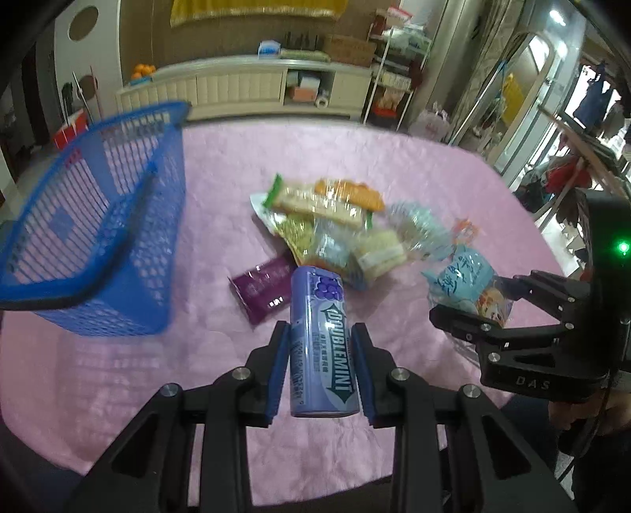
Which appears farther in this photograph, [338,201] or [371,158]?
[371,158]

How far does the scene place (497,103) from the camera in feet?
4.761

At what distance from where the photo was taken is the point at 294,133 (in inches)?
17.75

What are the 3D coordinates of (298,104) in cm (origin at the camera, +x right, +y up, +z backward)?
(-13.7, 105.5, -134.4)

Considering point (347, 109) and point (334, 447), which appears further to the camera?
point (347, 109)

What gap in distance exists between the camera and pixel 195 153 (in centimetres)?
37.0

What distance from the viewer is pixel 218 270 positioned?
0.253 metres

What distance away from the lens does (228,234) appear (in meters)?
0.283

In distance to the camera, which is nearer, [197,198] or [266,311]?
[266,311]

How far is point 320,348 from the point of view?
10.3 cm

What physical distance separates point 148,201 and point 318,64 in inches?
59.86

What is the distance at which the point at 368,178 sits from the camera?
1.306 ft

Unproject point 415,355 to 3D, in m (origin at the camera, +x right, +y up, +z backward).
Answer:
(0.103, -0.098, -0.233)

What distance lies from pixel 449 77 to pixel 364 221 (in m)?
1.819

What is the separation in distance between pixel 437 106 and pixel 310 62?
97.7 cm

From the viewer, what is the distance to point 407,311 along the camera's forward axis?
0.264 m

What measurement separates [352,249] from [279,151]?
0.266 m

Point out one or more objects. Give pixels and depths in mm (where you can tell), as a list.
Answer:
- blue mesh basket (99, 221)
- purple packet (262, 290): 240 mm
- Doublemint tube (322, 343): 105 mm
